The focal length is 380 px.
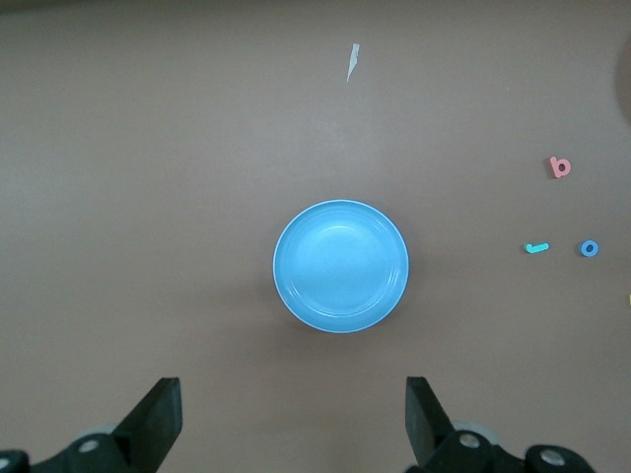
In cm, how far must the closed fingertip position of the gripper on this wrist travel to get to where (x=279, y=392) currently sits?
47.3

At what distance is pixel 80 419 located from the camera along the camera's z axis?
2.012 ft

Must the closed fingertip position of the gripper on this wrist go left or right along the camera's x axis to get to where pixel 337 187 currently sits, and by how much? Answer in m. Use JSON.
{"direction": "right", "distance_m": 0.039}

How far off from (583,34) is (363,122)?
0.330m

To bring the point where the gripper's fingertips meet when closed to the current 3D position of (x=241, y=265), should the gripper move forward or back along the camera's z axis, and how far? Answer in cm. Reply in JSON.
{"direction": "forward", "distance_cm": 41.7}

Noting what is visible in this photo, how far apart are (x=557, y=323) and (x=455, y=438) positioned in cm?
58.4

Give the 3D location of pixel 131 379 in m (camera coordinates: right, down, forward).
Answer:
(-0.297, 0.221, 0.603)

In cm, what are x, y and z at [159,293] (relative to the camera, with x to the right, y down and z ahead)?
(-24.5, 8.1, 58.7)

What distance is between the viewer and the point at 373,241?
22.40 inches

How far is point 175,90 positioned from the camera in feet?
1.808

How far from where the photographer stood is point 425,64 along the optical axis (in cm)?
54.2

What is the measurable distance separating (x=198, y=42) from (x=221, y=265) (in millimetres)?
324

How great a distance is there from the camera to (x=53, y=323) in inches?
23.47

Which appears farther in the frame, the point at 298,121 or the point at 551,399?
the point at 551,399

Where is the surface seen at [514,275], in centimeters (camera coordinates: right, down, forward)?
(29.7, 5.3, 57.8)

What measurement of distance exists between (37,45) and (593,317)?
920 mm

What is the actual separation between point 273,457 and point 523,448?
40.0 centimetres

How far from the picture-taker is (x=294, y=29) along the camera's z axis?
538 millimetres

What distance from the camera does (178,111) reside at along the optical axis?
0.555 meters

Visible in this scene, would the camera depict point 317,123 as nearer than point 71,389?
Yes

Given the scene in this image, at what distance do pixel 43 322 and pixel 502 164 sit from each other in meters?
0.745

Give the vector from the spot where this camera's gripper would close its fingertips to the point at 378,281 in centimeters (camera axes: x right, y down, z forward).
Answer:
(9.9, -0.2, 40.9)

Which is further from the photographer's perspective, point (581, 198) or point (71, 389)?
point (71, 389)

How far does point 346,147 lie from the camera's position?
56.0 centimetres

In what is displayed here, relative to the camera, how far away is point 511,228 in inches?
22.43
